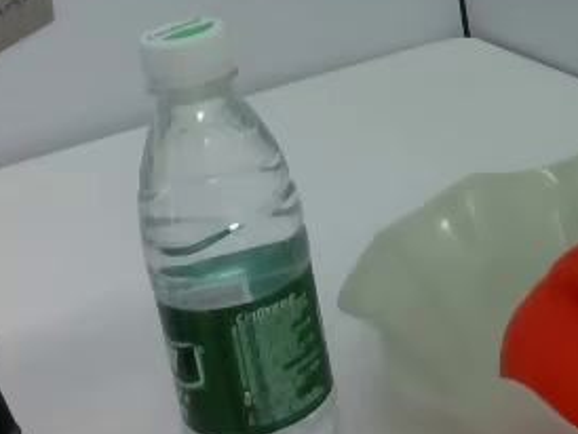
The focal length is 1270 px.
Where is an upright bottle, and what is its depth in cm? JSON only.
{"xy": [230, 272], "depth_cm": 45.3}
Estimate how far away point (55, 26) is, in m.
0.88
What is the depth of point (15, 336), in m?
0.64
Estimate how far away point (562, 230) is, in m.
0.59
